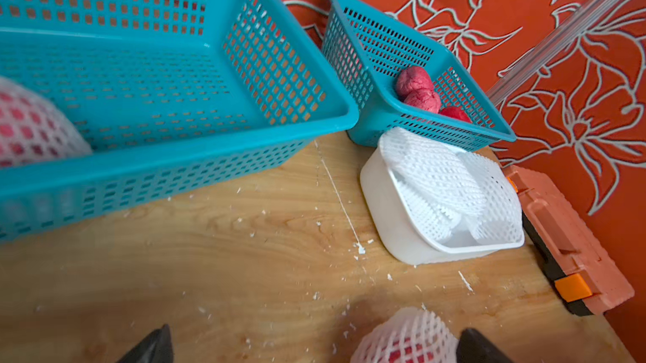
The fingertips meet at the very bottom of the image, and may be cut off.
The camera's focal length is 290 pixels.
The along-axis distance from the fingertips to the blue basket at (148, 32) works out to 304 mm.
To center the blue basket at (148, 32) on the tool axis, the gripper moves 193 mm left and 82 mm up.
